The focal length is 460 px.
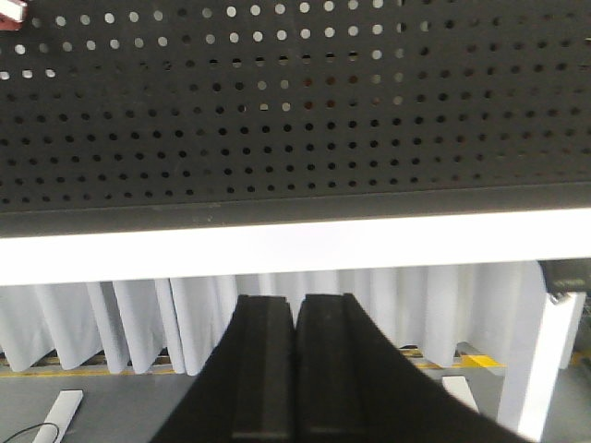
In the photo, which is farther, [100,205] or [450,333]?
[450,333]

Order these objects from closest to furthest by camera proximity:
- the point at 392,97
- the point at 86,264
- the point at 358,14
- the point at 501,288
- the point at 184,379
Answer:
the point at 358,14, the point at 392,97, the point at 86,264, the point at 501,288, the point at 184,379

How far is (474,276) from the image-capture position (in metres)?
1.239

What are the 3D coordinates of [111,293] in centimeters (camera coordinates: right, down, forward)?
(-49.3, 23.1, 123.8)

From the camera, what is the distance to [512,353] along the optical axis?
79.3cm

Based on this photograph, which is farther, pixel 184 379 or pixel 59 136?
pixel 184 379

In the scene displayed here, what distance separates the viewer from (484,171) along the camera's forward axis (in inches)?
13.96

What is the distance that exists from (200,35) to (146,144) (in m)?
0.090

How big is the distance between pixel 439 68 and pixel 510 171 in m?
0.101

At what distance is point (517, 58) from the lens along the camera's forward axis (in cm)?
31.8

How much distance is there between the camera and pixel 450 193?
0.364 metres

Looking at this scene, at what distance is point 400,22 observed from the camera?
1.009 ft

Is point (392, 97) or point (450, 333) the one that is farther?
point (450, 333)

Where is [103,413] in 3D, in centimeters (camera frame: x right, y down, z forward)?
(-51.3, 55.5, 124.3)

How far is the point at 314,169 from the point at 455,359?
118.4cm

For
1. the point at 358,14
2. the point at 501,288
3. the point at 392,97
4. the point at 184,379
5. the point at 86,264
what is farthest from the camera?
the point at 184,379

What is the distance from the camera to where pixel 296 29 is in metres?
0.309

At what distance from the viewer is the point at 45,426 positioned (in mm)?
1176

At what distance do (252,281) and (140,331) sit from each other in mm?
358

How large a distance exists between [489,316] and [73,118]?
1231 millimetres

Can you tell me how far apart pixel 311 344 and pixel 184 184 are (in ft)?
0.935

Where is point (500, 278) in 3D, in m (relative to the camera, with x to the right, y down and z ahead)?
(0.543, 0.187, 1.212)

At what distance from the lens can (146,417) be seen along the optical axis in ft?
3.997
